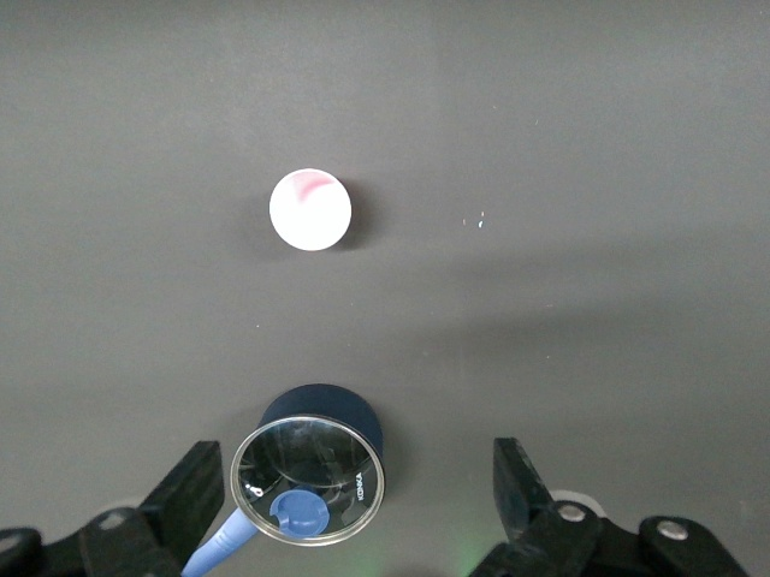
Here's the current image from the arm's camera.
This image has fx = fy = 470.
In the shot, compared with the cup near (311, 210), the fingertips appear lower.
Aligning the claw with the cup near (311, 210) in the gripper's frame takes 6.6cm to the left and 11.7cm up.
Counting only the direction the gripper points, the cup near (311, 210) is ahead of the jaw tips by 30.0cm.
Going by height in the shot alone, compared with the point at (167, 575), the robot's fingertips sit higher.
